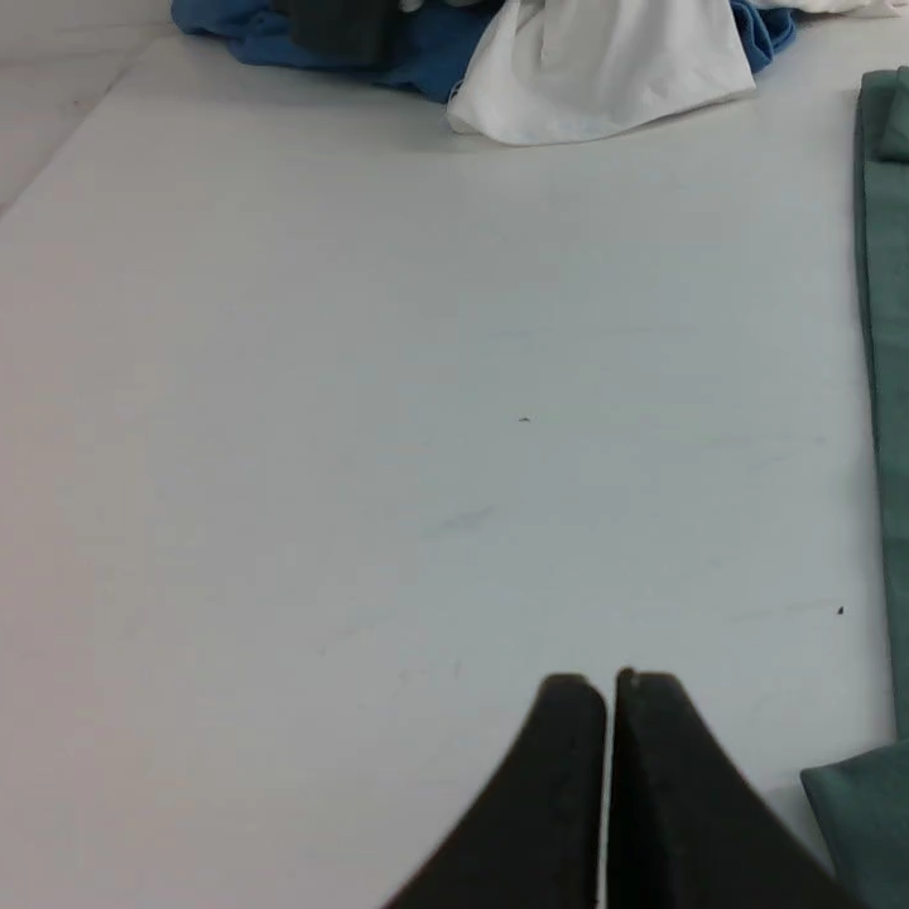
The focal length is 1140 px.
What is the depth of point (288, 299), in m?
0.455
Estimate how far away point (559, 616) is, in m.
0.304
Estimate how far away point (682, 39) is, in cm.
53.3
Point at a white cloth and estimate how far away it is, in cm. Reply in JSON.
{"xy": [587, 67], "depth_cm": 55.1}
